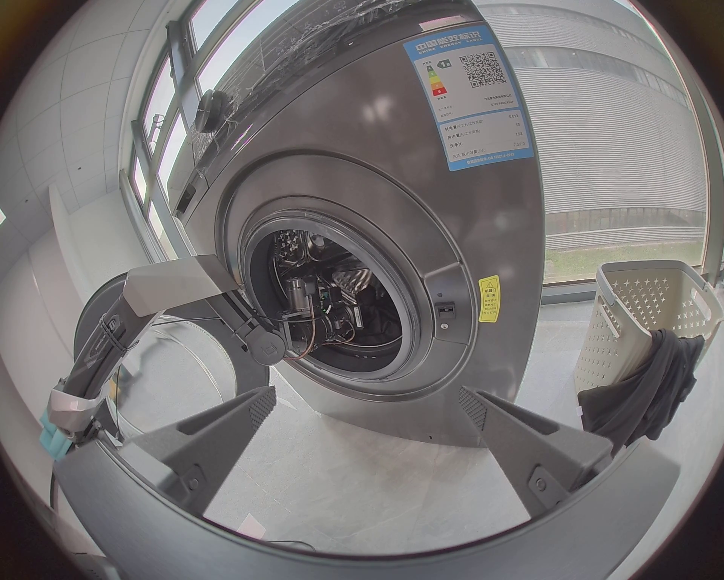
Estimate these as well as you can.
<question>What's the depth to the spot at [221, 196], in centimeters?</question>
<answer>around 23.7 centimeters</answer>
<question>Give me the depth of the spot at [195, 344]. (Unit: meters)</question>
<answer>around 0.301 meters</answer>
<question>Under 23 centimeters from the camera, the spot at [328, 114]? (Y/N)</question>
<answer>Y</answer>
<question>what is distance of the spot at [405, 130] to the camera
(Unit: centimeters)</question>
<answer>around 12.3 centimeters</answer>
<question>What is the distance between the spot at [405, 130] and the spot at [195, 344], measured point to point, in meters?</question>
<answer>around 0.461 meters</answer>
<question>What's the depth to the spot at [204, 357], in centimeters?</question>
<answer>around 30.6 centimeters</answer>
